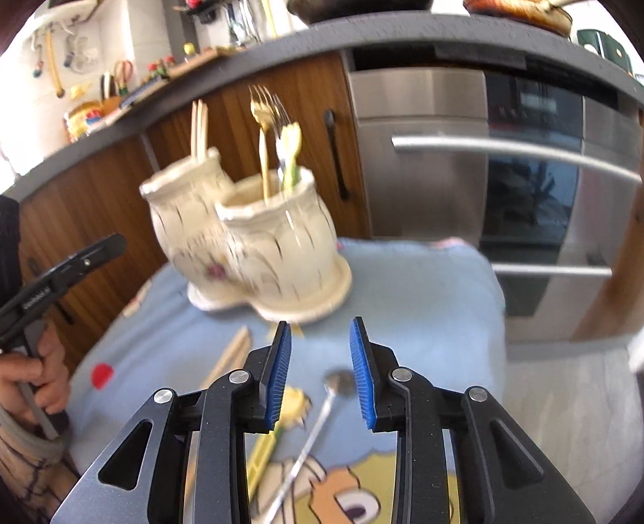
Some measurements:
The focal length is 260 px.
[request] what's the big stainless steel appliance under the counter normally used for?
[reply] baking and roasting food
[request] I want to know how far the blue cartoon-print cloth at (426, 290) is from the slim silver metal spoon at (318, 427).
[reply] 6.0 inches
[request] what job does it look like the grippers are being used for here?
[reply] sorting utensils into a holder
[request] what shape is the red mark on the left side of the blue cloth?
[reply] round, like a dot
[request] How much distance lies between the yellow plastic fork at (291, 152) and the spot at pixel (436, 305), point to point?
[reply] 7.1 inches
